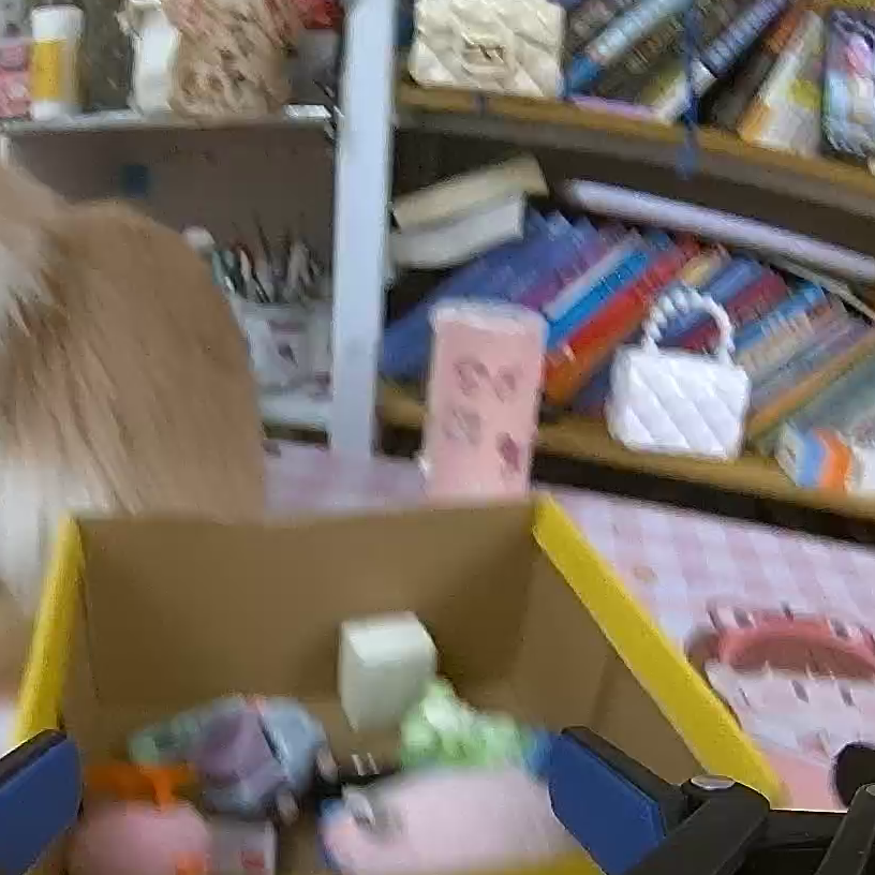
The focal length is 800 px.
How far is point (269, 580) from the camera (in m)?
0.387
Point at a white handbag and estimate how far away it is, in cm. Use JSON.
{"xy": [678, 389], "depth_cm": 63.8}
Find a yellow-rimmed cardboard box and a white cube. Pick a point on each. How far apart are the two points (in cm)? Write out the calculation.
Yellow-rimmed cardboard box: at (637, 619), depth ≈ 30.7 cm
White cube: at (387, 668), depth ≈ 38.6 cm
Offset in the image plane ≈ 10.1 cm
Depth offset = 38.6 - 30.7 = 7.9 cm
Straight-line distance = √(offset in the image plane² + depth offset²) = √(10.1² + 7.9²) = 12.8 cm
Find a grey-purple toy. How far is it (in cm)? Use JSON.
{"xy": [256, 750], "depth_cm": 33.3}
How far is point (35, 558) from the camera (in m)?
0.406
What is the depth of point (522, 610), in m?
0.422
